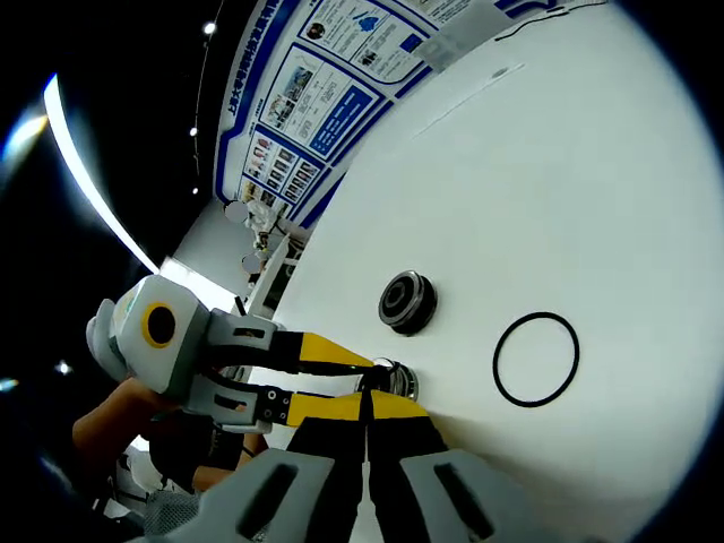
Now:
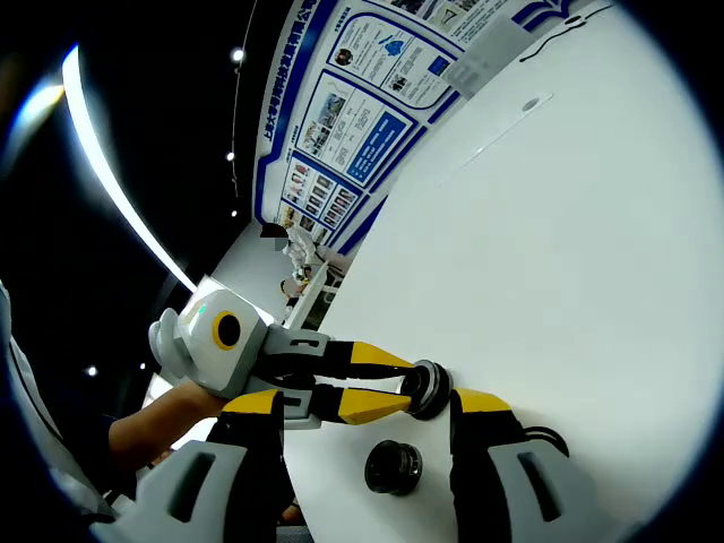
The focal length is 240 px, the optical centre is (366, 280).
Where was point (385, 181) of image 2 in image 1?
[348, 154]
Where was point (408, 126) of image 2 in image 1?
[375, 100]
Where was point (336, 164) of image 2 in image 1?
[299, 137]
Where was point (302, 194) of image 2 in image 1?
[264, 168]
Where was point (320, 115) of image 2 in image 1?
[286, 89]
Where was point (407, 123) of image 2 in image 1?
[374, 97]
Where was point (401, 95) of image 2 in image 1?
[369, 70]
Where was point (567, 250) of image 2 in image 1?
[530, 172]
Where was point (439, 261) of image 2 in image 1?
[407, 202]
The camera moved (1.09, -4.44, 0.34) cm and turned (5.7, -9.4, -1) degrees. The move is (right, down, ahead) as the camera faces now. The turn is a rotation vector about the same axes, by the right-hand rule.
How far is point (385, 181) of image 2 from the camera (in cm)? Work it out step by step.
In image 1: (348, 154)
Lens distortion: too large to triangulate
Depth ~ 256.9 cm
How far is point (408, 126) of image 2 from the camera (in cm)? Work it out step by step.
In image 1: (375, 100)
Lens distortion: too large to triangulate
Depth ~ 187.2 cm
